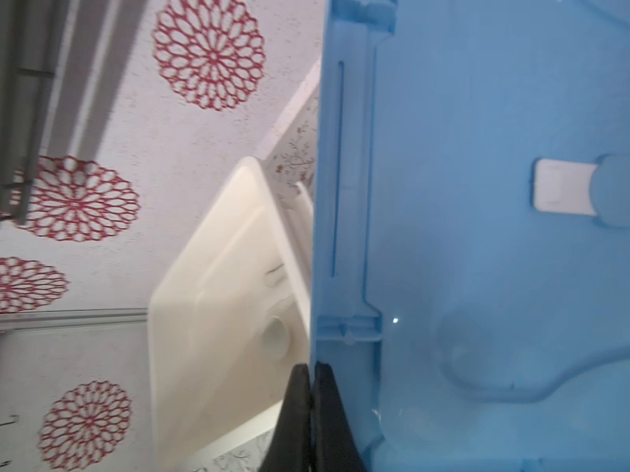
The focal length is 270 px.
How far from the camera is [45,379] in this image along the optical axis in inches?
24.67

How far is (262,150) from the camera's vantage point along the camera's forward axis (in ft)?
1.918

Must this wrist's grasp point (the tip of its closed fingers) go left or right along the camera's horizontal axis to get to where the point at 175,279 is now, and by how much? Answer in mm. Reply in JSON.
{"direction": "left", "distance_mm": 212}

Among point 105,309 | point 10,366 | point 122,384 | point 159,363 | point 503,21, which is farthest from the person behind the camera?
point 105,309

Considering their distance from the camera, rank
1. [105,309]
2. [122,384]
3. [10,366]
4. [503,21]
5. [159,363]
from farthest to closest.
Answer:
[105,309], [122,384], [10,366], [159,363], [503,21]

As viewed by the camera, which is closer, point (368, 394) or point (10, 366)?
point (368, 394)

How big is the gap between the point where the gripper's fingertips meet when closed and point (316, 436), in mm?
30

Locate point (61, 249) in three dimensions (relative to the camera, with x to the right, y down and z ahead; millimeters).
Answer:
(-544, 26, 562)

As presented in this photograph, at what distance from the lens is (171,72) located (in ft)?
1.350

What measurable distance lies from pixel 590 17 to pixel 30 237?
78.9 centimetres

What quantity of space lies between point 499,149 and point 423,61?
45 millimetres

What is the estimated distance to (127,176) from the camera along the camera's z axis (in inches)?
19.89

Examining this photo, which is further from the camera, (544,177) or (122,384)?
(122,384)

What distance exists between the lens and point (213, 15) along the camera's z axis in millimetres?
380

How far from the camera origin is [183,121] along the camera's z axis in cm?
47.3

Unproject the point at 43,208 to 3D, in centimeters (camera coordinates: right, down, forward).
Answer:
(-50.3, -4.8, 48.4)

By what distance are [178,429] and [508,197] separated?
1.468ft

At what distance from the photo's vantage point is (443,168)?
0.347 feet

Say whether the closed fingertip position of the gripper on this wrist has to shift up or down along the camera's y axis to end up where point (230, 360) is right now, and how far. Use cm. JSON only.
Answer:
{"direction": "down", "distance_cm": 15.2}

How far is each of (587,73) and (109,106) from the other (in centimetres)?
54.6

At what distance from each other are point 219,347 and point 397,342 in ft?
1.397

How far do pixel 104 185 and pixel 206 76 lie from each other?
0.918 ft

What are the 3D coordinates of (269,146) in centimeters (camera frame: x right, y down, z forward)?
(-10.2, -18.6, 58.0)

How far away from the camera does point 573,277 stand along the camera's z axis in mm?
108

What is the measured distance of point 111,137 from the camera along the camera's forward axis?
0.444 metres

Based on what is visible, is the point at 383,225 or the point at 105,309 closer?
the point at 383,225

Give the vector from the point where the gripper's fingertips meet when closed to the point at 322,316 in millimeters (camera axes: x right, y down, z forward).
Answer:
(5, -19, 7)
